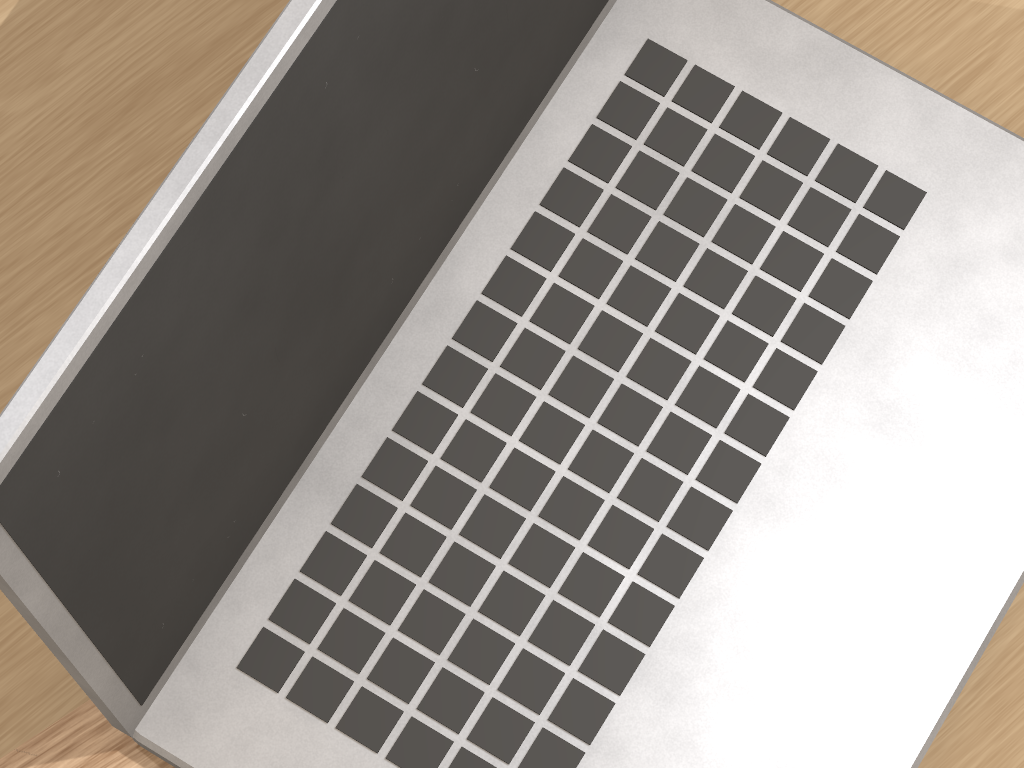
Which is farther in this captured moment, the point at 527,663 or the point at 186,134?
the point at 186,134

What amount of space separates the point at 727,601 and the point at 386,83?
21.2 centimetres

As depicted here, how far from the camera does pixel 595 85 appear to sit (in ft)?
3.40

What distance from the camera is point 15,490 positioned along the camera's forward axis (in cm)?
79.5

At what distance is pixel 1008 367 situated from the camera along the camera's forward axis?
1004 mm

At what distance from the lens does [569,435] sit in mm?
995

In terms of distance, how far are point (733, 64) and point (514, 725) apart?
246mm

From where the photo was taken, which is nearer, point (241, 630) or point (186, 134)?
point (241, 630)

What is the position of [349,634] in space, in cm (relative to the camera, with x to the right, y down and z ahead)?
(-5.3, 8.2, 97.3)

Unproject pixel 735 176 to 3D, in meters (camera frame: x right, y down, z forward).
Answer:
(0.077, -0.071, 1.025)

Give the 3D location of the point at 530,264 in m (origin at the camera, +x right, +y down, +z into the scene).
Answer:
(0.006, -0.041, 1.015)

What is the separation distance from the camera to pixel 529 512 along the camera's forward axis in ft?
3.24

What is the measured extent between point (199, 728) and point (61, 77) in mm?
242

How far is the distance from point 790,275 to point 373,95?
0.628 feet

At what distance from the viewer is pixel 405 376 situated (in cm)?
100.2

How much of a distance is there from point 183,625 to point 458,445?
0.363 feet

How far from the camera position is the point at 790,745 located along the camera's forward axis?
963mm

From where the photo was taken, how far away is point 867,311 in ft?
3.31

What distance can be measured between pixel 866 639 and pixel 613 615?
83mm

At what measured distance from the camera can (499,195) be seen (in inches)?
40.29
